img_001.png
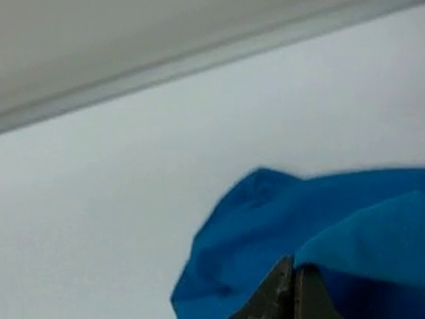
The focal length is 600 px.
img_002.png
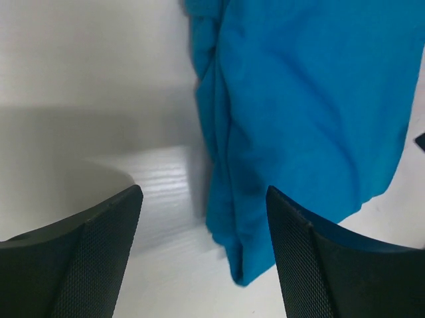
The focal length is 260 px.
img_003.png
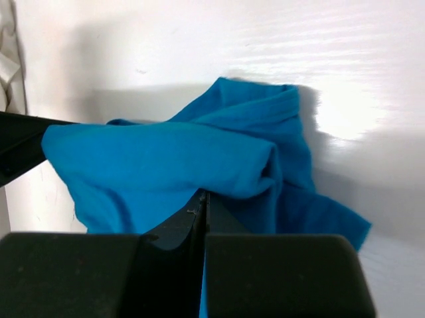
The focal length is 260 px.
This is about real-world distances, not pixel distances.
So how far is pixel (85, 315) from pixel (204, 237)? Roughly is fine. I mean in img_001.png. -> Roughly 6 inches.
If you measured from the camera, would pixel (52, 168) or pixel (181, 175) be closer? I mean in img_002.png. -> Pixel (52, 168).
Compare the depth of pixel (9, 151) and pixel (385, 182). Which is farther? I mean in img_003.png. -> Pixel (9, 151).
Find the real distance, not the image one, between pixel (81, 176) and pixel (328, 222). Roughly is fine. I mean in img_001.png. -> Roughly 12 inches.
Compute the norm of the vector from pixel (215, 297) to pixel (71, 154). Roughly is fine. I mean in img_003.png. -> Roughly 8 inches.
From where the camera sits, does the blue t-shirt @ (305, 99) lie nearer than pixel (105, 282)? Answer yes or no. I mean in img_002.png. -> No.
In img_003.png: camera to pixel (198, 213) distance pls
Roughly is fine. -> Roughly 4 inches.
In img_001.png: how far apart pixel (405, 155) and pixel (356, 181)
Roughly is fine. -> Roughly 2 inches.
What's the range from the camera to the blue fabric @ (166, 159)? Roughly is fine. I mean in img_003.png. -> Roughly 6 inches.
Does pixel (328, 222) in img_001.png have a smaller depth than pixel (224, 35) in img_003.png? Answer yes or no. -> No.
